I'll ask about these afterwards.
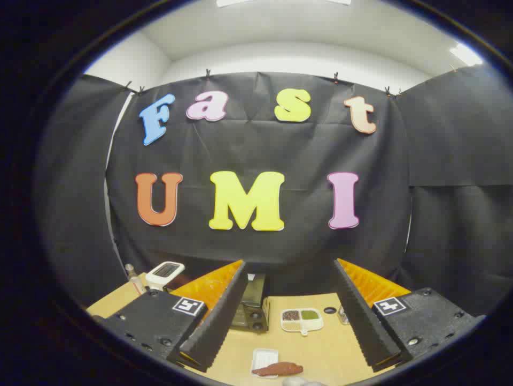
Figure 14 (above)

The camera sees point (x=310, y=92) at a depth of 0.770 m.
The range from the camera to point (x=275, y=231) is 0.765 m.
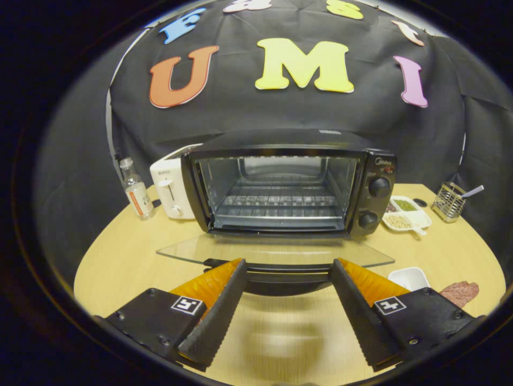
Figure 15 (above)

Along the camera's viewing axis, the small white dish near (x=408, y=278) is 0.154 m out.
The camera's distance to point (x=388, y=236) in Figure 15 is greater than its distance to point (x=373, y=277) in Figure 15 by 0.192 m.
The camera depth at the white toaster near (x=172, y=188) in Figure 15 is 0.356 m.
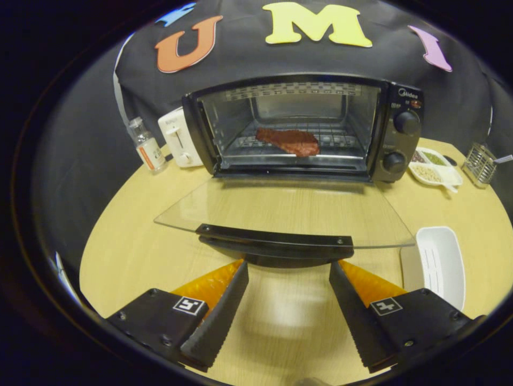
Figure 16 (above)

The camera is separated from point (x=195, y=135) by 0.257 m.
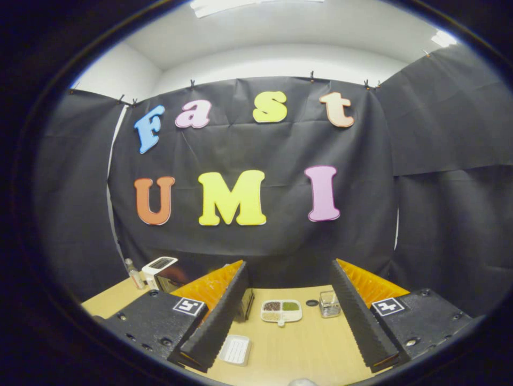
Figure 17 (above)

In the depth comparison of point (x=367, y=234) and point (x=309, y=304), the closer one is point (x=309, y=304).
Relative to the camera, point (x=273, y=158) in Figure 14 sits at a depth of 0.799 m.
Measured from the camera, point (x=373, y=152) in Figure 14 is 0.708 m away.
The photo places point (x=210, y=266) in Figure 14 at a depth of 0.754 m.
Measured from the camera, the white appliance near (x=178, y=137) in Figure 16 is 0.336 m away.
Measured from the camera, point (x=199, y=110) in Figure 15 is 0.532 m away.
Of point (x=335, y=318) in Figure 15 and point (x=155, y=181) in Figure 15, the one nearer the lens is point (x=335, y=318) in Figure 15.
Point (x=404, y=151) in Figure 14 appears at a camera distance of 0.667 m.
